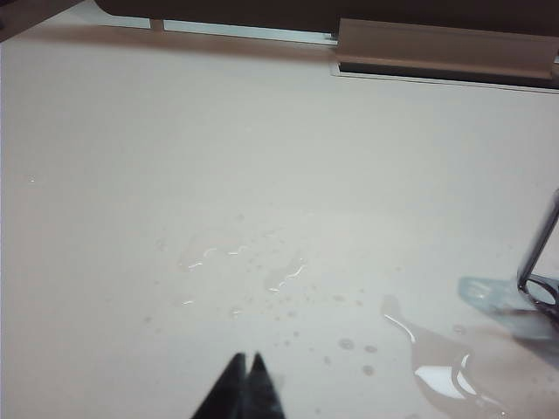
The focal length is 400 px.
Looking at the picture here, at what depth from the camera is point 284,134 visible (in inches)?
17.22

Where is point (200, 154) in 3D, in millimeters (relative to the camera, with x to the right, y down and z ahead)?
(-86, -56, 393)

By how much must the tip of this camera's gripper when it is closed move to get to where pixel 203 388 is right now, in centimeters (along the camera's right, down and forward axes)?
(-3.5, 5.5, 11.4)

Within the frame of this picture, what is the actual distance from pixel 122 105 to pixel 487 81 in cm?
53.5

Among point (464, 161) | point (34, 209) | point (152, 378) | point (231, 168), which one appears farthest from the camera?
point (464, 161)

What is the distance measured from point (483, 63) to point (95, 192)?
2.188 feet

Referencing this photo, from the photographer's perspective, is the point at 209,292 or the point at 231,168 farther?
the point at 231,168

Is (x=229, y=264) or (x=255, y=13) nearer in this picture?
(x=229, y=264)

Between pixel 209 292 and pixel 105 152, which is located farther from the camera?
pixel 105 152

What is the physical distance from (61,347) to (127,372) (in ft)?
0.138

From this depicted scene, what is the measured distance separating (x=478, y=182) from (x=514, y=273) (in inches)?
4.83

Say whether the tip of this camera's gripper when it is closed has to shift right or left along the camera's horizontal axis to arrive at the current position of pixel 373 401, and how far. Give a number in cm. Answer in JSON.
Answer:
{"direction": "right", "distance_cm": 5.5}

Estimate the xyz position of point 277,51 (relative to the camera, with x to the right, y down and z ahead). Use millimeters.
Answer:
(-16, -266, 666)

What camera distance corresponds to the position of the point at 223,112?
0.470 meters

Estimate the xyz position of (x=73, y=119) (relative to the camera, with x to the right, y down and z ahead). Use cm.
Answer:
(-23.0, -9.9, 43.0)

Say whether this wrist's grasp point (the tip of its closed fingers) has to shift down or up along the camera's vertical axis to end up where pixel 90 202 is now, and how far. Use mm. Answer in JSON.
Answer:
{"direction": "up", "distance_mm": 45}

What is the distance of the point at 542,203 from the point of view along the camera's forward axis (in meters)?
0.367

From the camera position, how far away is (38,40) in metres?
0.622

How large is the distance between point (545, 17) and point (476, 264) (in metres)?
0.597

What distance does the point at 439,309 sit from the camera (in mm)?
261

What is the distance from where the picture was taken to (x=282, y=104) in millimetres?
502

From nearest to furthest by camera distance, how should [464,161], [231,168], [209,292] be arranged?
[209,292], [231,168], [464,161]

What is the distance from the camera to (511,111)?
53.4 centimetres

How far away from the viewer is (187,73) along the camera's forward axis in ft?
1.826

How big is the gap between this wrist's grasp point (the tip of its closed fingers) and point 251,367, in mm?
135

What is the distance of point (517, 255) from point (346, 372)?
179mm

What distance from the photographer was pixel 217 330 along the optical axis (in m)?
0.236
